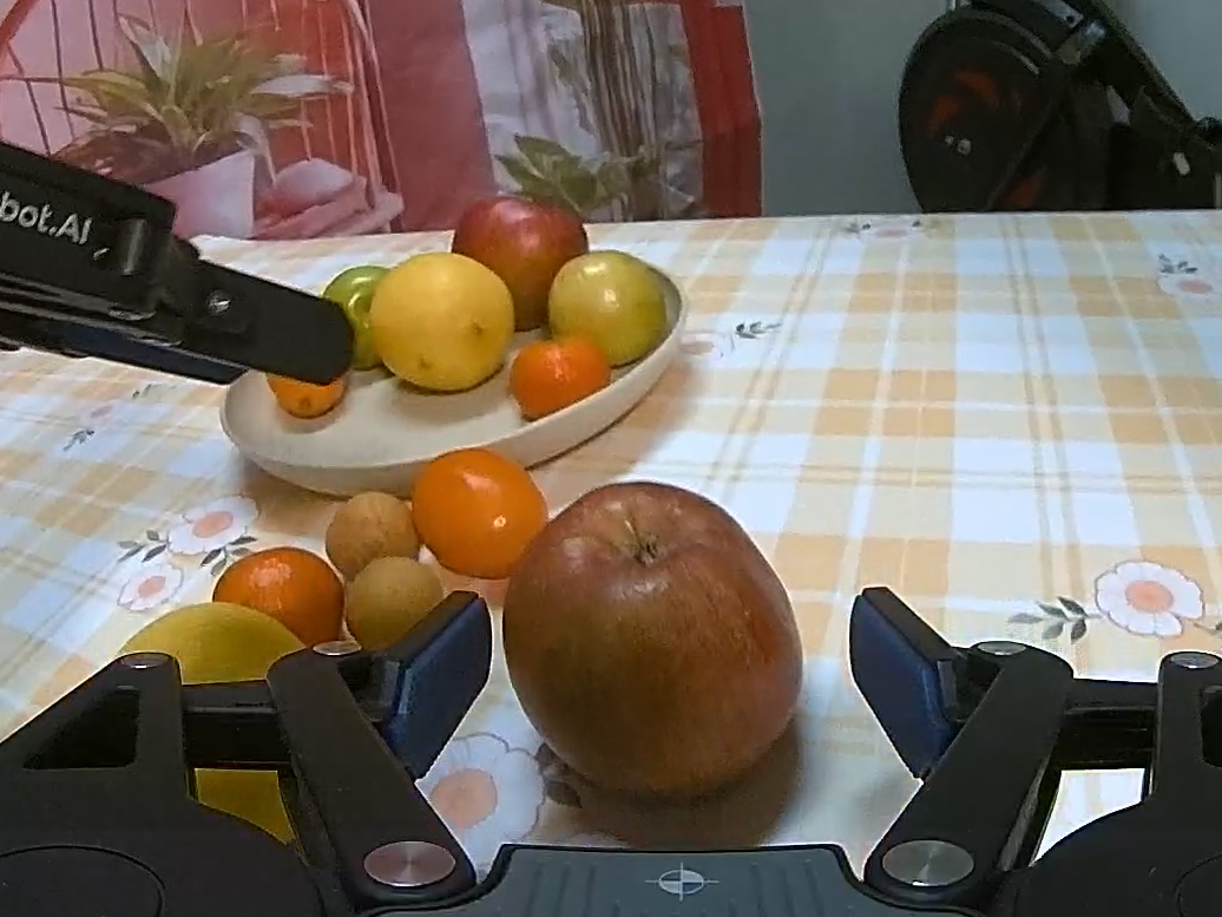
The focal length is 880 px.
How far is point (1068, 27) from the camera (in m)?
1.09
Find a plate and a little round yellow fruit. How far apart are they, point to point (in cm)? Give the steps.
Plate: pixel (387, 428), depth ~ 33.7 cm
Little round yellow fruit: pixel (439, 312), depth ~ 32.7 cm
Gap across the image ~ 5.1 cm
Depth gap = 33.7 - 32.7 = 1.0 cm
Straight-line distance = sqrt(gap across the image**2 + depth gap**2) = sqrt(5.1**2 + 1.0**2) = 5.2 cm
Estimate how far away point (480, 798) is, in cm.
18.3
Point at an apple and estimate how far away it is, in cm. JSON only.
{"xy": [524, 242], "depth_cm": 37.3}
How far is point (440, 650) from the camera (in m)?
0.11
